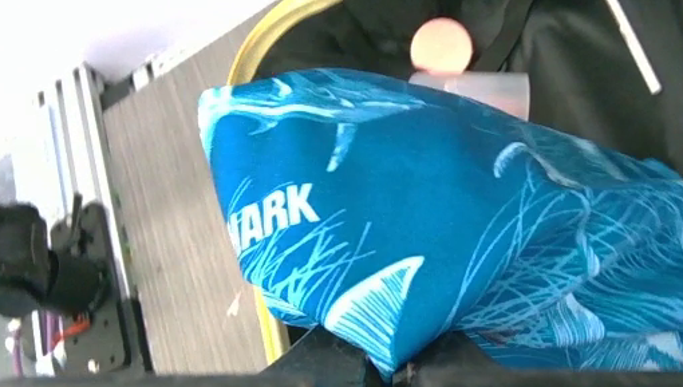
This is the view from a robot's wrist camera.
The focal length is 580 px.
Q: Is the distance from the camera to the spot at (x=323, y=162) greater than the distance to the spot at (x=237, y=14)? Return JSON.
A: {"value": false}
Q: quick q: the spot at (x=239, y=230) under 46 mm from the cam? Return JSON.
A: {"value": false}
Q: Give me the range from the camera to the spot at (x=280, y=256). I need it in mm. Return JSON.
A: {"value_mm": 98}
